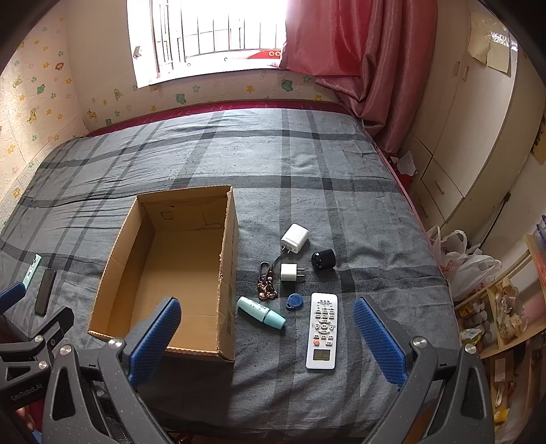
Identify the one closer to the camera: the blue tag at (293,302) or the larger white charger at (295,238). the blue tag
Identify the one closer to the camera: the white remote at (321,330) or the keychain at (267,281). the white remote
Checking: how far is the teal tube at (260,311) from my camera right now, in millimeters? 337 millimeters
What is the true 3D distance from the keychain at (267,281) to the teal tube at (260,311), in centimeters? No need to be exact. 7 centimeters
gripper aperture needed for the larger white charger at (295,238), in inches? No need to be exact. 2 inches
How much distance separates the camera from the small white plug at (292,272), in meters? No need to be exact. 0.38 meters
